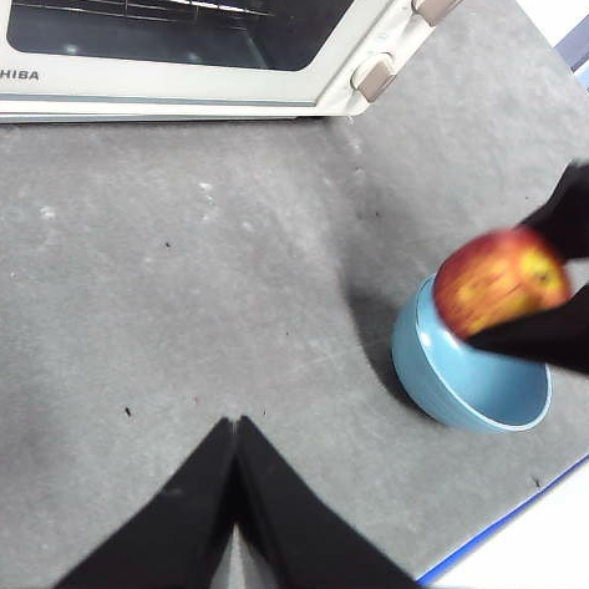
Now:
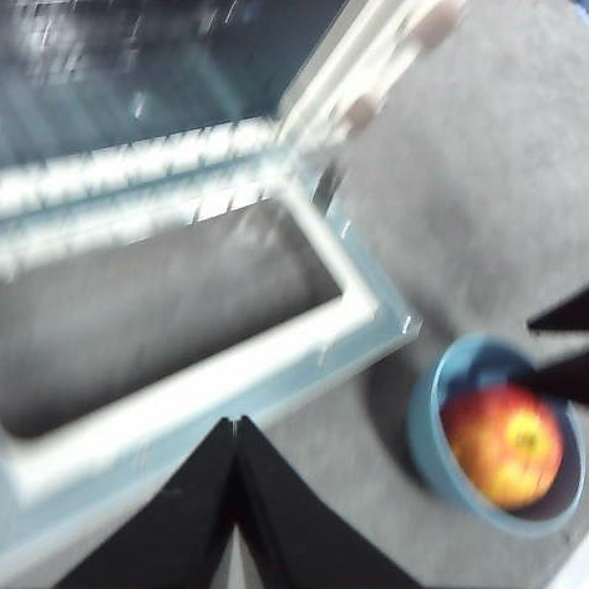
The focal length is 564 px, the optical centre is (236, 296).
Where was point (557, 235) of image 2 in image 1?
hidden
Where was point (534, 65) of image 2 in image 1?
[534, 110]
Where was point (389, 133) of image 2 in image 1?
[399, 132]
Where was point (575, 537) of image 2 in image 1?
[545, 480]
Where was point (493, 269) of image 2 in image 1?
hidden
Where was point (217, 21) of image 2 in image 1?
[262, 8]
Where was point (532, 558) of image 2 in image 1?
[502, 485]
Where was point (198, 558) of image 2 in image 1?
on the gripper
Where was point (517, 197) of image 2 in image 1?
[510, 204]
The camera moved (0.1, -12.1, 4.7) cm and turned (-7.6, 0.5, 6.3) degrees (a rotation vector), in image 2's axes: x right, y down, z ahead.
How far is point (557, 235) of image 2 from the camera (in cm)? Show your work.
Match in image 1: hidden, so can't triangulate
Depth by eye ~ 58.0 cm
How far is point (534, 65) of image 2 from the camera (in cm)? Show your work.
Match in image 1: (534, 110)
Lens distortion: small
Corrected for the turn = (534, 110) rotated by (7.6, -0.5, -6.3) degrees = (518, -10)
Disparity in y = -10 - 65 = -75 px
Pixels from centre = -10 - 296 = -306 px
Depth = (focal length * move down - pixels from centre * move ahead) / disparity = (564 * (-12.1) - (-306) * 4.7) / (-75) = (-6824.4 - (-1438.2)) / (-75) = -5386.2 / (-75) = 71.8 cm
